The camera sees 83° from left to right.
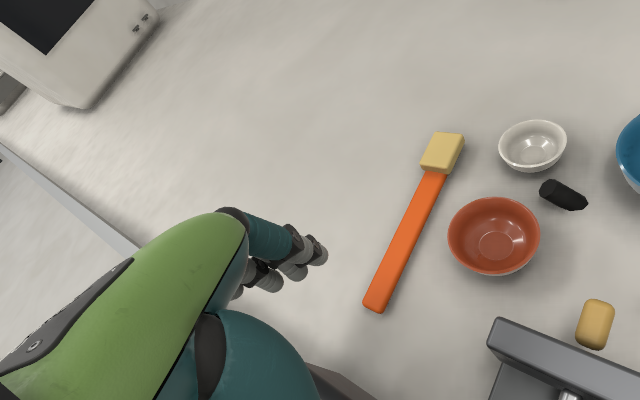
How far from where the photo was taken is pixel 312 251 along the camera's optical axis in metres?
0.20

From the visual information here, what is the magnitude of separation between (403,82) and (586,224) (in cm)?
34.8

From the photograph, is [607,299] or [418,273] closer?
[607,299]

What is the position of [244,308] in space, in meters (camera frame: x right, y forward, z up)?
(-0.111, 0.536, -0.159)

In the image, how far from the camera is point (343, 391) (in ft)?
0.89

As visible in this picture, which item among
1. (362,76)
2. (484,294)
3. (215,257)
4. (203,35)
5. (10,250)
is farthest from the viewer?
(10,250)

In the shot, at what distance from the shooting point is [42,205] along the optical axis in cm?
374.0

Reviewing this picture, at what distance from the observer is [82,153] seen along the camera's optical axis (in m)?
1.24

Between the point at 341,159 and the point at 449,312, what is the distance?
29.1cm

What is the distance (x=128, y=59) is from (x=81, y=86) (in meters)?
0.21

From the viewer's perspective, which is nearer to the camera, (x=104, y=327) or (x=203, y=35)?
(x=104, y=327)

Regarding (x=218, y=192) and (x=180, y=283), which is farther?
(x=218, y=192)

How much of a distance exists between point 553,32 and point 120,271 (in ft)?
1.98

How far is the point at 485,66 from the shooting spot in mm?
532

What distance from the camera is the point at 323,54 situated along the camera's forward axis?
77.3 centimetres

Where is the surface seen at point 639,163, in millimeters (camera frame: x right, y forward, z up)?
(310, 355, 35)

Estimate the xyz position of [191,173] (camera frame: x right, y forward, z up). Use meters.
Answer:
(-0.283, 0.806, 0.058)

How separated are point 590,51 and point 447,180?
238 mm

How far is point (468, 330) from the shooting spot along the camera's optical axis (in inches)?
14.62

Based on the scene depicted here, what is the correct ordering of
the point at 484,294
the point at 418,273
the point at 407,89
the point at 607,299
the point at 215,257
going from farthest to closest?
1. the point at 407,89
2. the point at 418,273
3. the point at 484,294
4. the point at 607,299
5. the point at 215,257

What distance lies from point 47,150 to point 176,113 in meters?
0.84

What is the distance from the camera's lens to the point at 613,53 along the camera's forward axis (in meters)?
0.44

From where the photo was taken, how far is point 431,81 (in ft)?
1.88
